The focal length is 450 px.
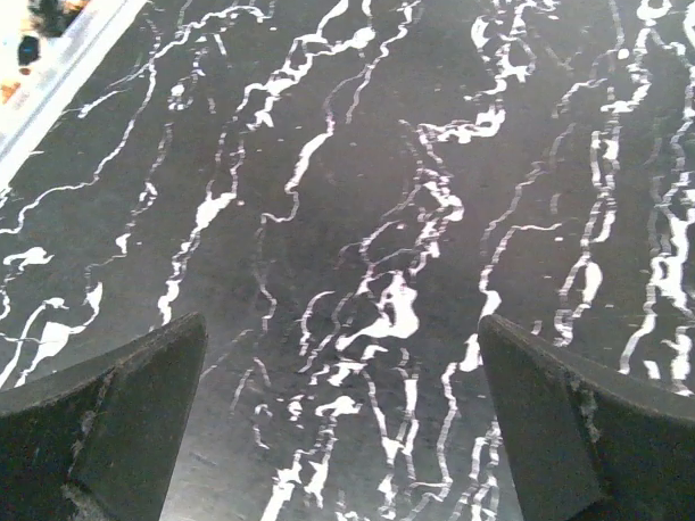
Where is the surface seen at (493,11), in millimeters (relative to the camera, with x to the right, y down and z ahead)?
(110, -188, 338)

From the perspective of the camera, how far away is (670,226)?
1.000 ft

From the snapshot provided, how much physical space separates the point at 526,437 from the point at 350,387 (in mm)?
145

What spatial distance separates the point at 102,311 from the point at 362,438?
158 mm

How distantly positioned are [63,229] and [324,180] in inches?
6.06

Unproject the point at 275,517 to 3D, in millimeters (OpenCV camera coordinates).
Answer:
(-37, 132, 224)

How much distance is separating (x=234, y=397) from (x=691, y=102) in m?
0.388

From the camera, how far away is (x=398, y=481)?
237mm

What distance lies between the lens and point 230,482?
0.741ft

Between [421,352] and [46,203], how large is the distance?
0.764ft

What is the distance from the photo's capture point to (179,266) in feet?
0.831

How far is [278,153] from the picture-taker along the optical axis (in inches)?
11.08

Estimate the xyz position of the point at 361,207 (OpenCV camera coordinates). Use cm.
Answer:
(0.8, -3.3, 27.8)

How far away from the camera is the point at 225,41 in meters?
0.299

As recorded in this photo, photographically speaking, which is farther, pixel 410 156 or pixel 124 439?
pixel 410 156

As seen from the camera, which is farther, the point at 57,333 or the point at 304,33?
the point at 304,33

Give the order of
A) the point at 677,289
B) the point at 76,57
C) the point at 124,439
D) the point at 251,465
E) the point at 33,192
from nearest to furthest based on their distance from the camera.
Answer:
1. the point at 124,439
2. the point at 251,465
3. the point at 33,192
4. the point at 677,289
5. the point at 76,57

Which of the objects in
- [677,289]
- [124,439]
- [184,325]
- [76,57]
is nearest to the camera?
[124,439]

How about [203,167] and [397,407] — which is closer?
[397,407]

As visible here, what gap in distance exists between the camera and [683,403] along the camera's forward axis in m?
0.077

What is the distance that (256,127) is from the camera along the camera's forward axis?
0.284 metres

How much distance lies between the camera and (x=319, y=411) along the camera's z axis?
24.1cm

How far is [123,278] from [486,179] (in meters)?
0.231
